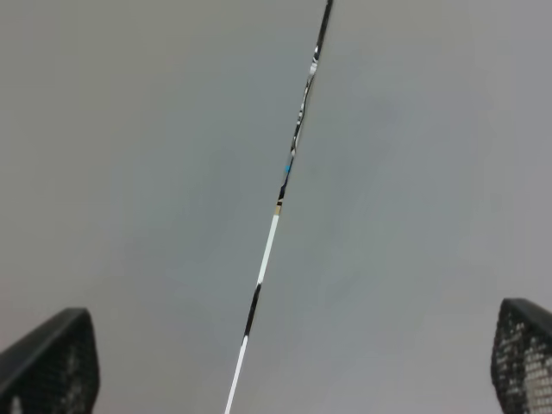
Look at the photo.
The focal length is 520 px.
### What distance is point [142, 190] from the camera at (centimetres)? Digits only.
33.3

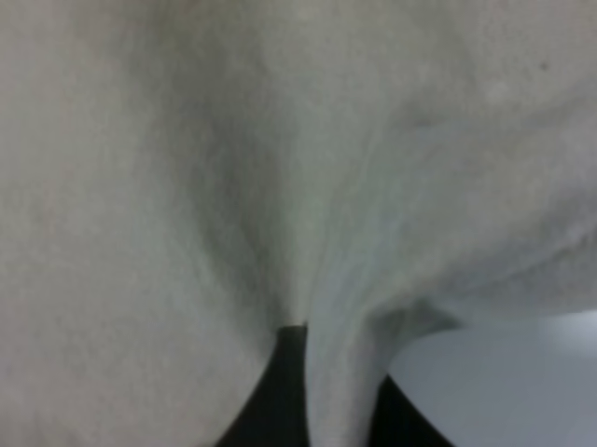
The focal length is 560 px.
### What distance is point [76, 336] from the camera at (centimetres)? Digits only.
16.4

